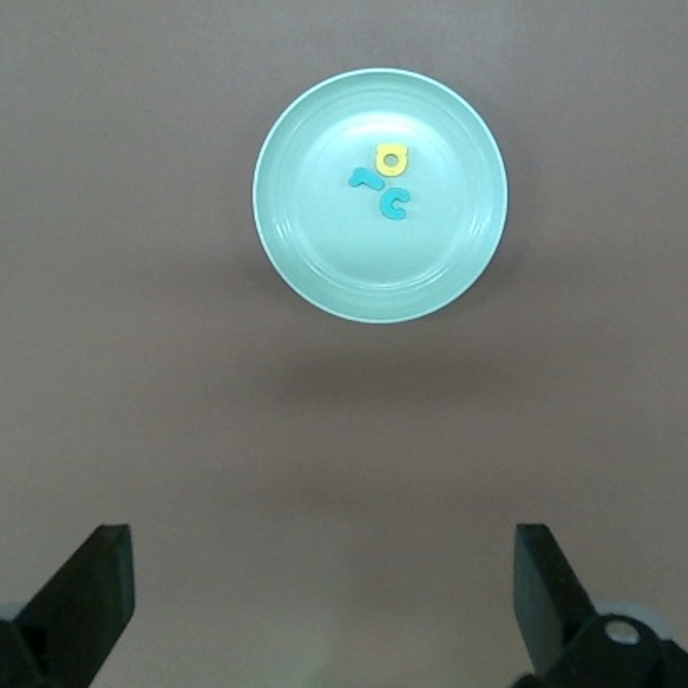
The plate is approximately 19.6 cm in width.
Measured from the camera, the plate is 51.8 cm away.
